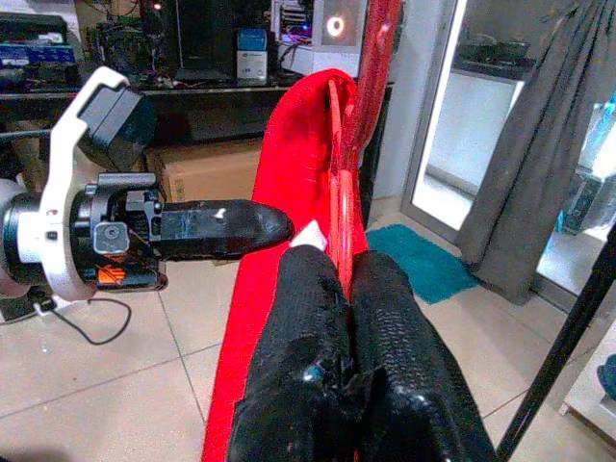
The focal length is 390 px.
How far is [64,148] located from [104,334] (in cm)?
112.1

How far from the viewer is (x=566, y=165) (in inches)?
43.34

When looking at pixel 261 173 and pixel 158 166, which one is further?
pixel 158 166

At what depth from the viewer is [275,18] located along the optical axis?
54.85 inches

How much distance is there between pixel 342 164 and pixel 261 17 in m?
1.481

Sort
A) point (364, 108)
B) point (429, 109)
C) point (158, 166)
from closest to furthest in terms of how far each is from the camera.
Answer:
point (364, 108)
point (158, 166)
point (429, 109)

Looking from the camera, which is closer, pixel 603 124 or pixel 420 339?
pixel 420 339

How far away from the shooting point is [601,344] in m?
0.886

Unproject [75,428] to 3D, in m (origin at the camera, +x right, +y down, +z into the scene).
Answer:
(-0.549, 0.477, 0.906)

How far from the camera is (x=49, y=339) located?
111.5 cm

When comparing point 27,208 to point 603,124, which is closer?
point 27,208

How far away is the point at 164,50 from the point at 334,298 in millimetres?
1268

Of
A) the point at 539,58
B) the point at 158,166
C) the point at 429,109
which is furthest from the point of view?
the point at 429,109

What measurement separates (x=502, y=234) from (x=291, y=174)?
1264 mm

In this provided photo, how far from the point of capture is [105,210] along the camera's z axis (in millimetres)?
186

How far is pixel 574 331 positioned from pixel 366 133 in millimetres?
585

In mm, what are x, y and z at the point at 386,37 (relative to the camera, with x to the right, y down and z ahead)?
(15, -38, 77)

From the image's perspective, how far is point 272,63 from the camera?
1.415 meters

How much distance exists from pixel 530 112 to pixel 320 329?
1.294 meters

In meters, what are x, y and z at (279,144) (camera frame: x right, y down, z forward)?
(-0.014, -0.039, 0.187)

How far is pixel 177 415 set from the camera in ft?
3.081

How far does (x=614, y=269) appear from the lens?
18.58 inches

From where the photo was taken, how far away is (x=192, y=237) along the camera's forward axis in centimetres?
19.2
